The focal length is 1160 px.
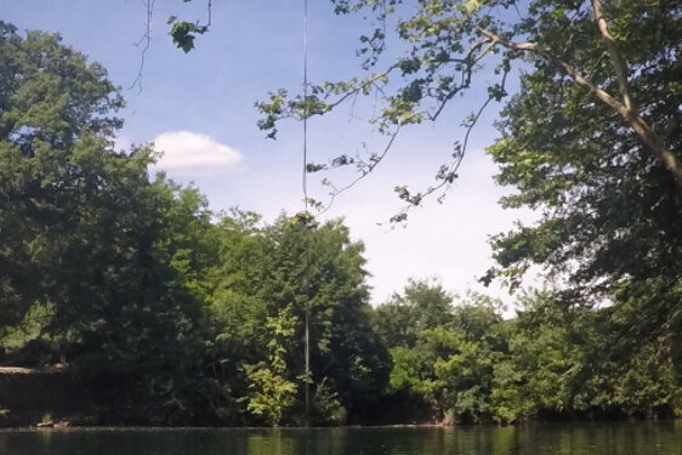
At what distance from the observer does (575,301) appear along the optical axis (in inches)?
952

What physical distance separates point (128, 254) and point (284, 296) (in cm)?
817

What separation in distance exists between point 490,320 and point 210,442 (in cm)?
3156

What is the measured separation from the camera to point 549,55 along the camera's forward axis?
18.7 m

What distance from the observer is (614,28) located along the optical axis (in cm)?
2012

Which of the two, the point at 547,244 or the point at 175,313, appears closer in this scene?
the point at 547,244

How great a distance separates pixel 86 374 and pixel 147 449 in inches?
800

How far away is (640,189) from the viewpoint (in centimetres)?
2104

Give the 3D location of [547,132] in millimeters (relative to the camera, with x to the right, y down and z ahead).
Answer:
(3767, -1725, 21210)

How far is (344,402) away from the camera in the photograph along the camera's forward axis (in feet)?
167

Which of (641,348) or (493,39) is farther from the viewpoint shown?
(641,348)

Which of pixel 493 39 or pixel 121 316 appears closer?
pixel 493 39

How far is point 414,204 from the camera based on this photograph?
18.0m

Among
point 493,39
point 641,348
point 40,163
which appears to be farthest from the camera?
point 40,163

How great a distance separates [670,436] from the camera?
31941mm

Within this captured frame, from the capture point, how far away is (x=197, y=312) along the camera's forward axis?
4597 cm

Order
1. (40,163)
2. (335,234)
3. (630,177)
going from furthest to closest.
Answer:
(335,234) > (40,163) > (630,177)

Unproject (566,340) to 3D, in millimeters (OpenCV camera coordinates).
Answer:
(5057, 2539, 26199)

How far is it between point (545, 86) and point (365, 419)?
33938mm

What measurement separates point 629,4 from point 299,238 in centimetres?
2888

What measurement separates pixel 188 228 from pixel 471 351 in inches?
577

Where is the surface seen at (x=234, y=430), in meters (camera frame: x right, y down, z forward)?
(-3.68, 7.02, 40.07)

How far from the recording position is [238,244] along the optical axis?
58106mm
